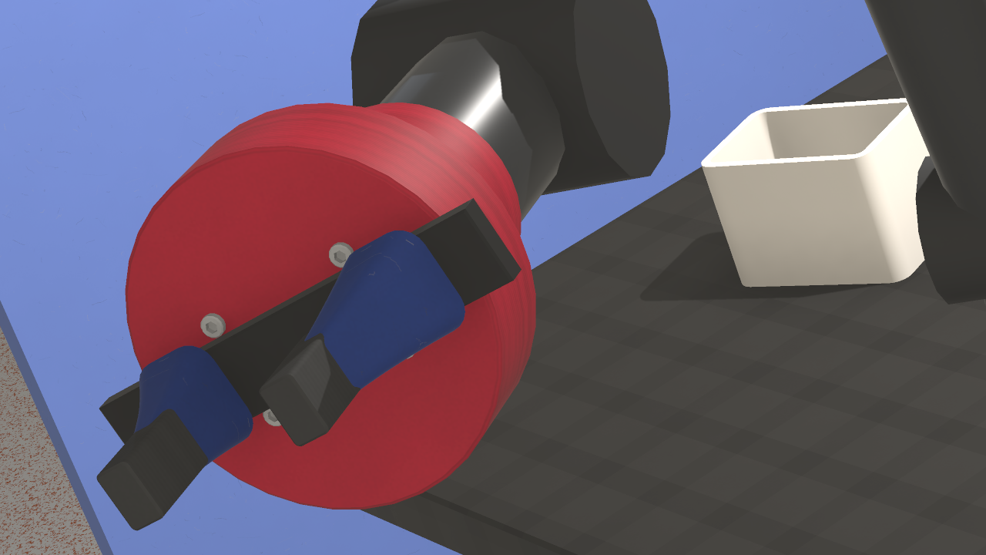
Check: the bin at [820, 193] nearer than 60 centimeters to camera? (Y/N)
N.

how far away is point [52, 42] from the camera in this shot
171 centimeters, roughly.

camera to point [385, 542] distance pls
188 centimeters, roughly.

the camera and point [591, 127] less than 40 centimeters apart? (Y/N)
N.

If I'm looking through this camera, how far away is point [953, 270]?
I'd estimate 106 centimeters.

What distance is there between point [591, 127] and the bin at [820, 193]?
Just about 72 centimeters.

